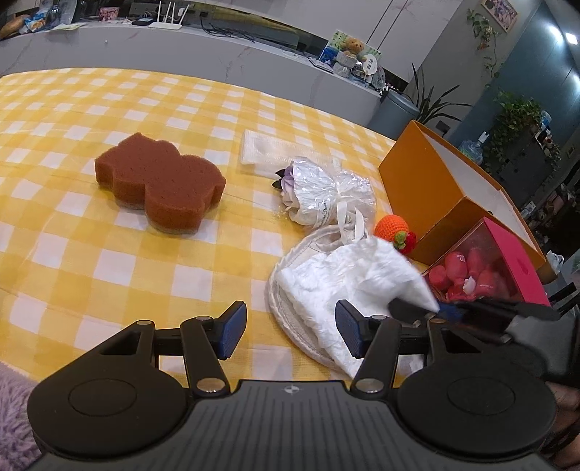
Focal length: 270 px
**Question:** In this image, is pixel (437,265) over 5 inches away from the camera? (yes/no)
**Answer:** Yes.

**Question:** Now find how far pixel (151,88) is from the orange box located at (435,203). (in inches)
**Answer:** 18.3

